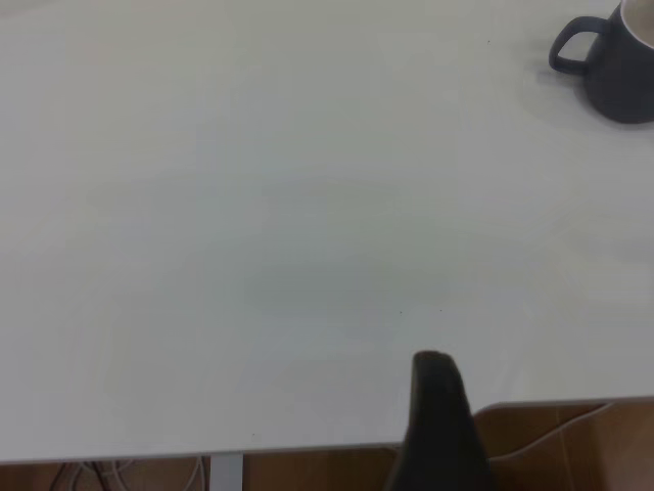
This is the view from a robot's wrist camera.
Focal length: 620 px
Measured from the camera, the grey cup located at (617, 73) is 51 cm away.
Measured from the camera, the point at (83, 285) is 50 cm away.
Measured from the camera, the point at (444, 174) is 54 cm away.
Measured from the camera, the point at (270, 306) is 49 cm away.
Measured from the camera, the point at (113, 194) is 54 cm away.
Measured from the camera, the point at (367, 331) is 48 cm away.
